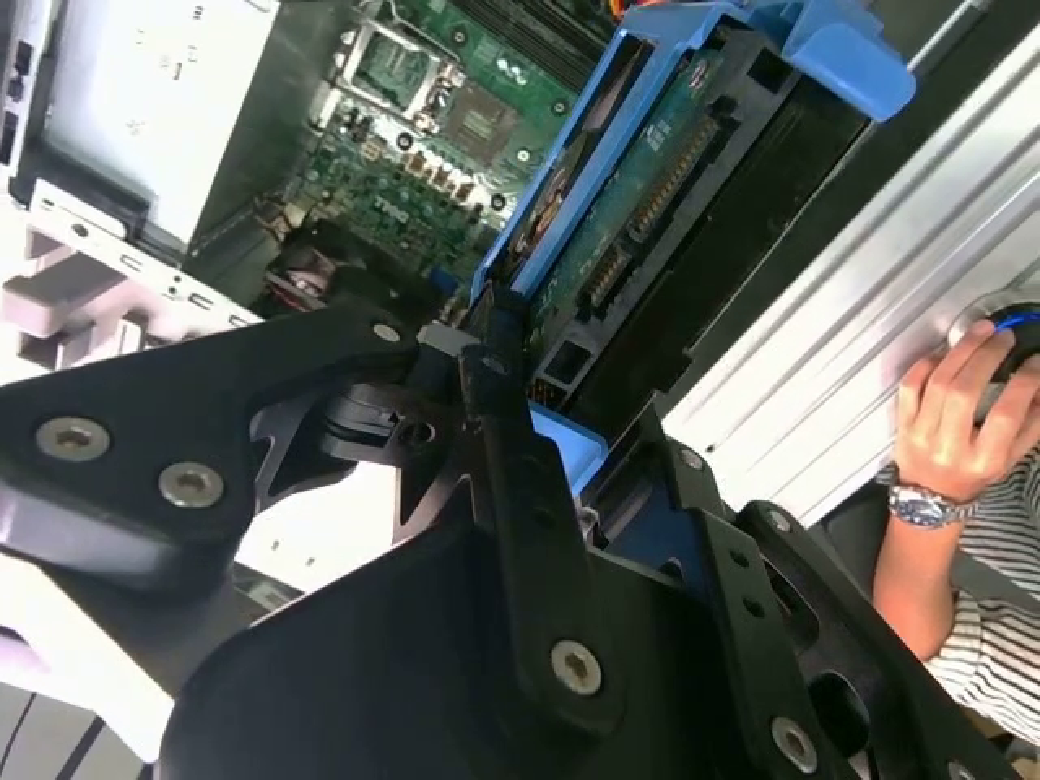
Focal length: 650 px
Is the processor chip at (481, 122) skinnier than 2 cm? Yes or no? -> No.
Which is it for the blue bracket at (829, 39) to reach the processor chip at (481, 122): farther from the camera, or closer to it? -> Farther.
Can you tell me if the blue bracket at (829, 39) is right or left of the processor chip at (481, 122) in this shot? -> Right.
